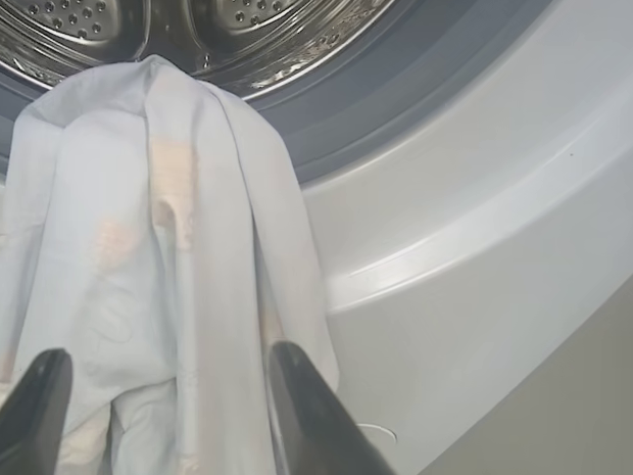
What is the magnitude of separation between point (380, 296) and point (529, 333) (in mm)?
119

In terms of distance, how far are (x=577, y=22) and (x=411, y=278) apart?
5.19 inches

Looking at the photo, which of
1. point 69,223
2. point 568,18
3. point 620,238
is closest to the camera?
point 69,223

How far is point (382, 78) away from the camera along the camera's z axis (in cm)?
25.6

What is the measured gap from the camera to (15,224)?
0.590 ft

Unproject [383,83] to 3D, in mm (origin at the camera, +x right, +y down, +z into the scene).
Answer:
(29, -71, 252)

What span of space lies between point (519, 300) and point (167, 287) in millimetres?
214

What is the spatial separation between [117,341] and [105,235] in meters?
0.045

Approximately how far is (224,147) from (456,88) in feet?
0.344

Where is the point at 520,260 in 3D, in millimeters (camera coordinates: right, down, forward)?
(104, 13, 301)

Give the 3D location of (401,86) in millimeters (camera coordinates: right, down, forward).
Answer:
(36, -67, 244)

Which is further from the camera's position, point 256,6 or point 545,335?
point 256,6

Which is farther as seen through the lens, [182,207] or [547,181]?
[547,181]

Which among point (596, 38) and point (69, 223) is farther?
point (596, 38)

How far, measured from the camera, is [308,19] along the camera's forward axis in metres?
0.517

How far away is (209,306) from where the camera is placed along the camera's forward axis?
21.5cm

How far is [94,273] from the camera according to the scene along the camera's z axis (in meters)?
0.182

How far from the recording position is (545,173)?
0.275 m

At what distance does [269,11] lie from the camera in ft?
1.687

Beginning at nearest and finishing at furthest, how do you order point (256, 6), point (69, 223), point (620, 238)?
point (69, 223) → point (620, 238) → point (256, 6)

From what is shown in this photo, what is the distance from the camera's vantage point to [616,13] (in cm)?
24.1

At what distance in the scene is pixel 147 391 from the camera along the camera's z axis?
215mm

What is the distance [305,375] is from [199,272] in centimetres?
12.3
